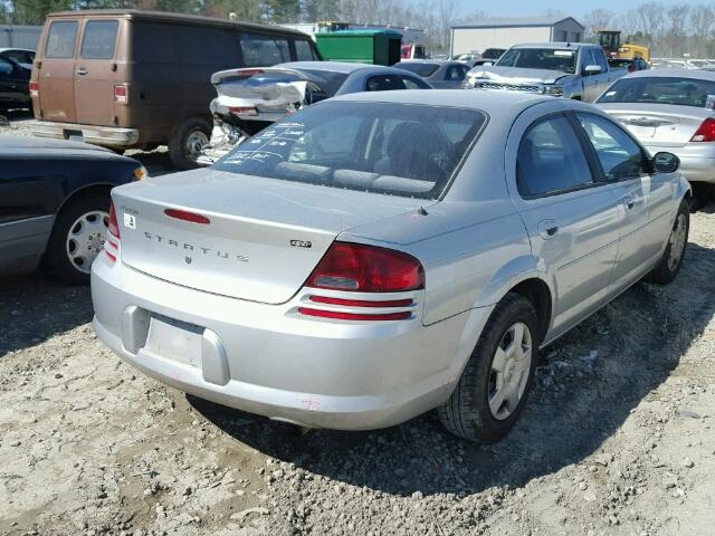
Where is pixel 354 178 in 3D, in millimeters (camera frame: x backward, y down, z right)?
(-3469, -420, -13)

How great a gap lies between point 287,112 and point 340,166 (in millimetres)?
4627

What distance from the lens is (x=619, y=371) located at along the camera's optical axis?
4.38m

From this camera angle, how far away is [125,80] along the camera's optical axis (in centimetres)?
933

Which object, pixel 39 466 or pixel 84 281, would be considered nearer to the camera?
pixel 39 466

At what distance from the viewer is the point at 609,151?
4.67 meters

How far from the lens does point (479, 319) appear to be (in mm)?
3086

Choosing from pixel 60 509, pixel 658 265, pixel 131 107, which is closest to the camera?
pixel 60 509

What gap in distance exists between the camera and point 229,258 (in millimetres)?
2879

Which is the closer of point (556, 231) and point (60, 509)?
point (60, 509)

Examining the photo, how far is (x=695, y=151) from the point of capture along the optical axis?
8062mm

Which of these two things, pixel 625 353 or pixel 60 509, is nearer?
pixel 60 509

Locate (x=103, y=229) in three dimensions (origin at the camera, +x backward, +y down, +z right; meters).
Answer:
(-5.40, -0.28, -1.85)

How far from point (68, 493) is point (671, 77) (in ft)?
28.8

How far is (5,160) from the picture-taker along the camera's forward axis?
4.74 m

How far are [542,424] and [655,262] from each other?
227cm

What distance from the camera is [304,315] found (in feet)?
8.95

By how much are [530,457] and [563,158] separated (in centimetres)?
163

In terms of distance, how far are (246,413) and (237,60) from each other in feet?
27.4

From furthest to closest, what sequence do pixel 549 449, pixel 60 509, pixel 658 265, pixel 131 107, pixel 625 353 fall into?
1. pixel 131 107
2. pixel 658 265
3. pixel 625 353
4. pixel 549 449
5. pixel 60 509

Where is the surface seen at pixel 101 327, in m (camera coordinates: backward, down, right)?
(-3.39, 0.27, -1.17)

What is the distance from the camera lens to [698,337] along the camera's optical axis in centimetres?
495

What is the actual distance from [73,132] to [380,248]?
831 centimetres
